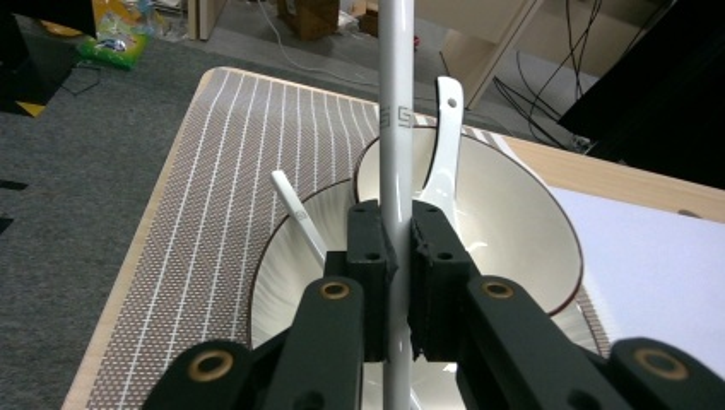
> Which has more distance from the camera: the spot at (312, 263) or the spot at (443, 267)?
The spot at (312, 263), by depth.
> Camera-to-white chopstick near (395, 128) range in millimeters?
The depth is 88 mm.
> I want to know how far the spot at (243, 19) is from the camera. Report lengths in millimeters.
Its depth is about 1683 mm.
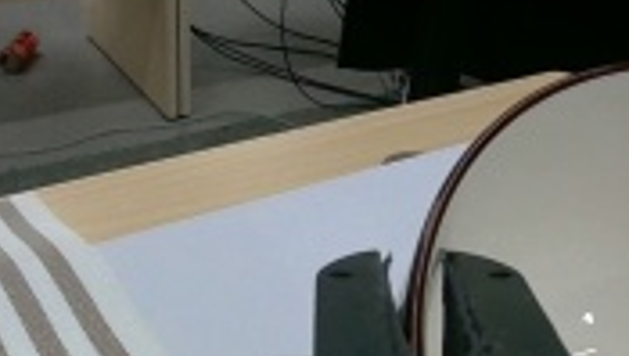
> Which has more distance from the camera: the spot at (167, 116) or the spot at (375, 131)?
The spot at (167, 116), by depth.
> Camera-to-spot at (296, 253) range in millimeters?
The depth is 425 mm.
> I want to know how far the spot at (98, 350) is from the camera. Report lengths in millimeters.
Its depth is about 352 mm.
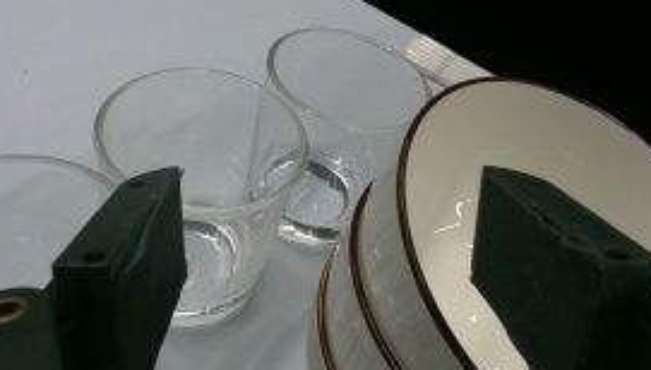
> Which has more distance from the camera: the spot at (342, 13) or the spot at (524, 181)?
The spot at (342, 13), by depth.
> Camera-to-spot at (402, 80) range in millimeters?
The depth is 246 mm.
> I want to know how far the spot at (243, 243) is from the camera. Report lengths in millimeters.
Its depth is about 183 mm.
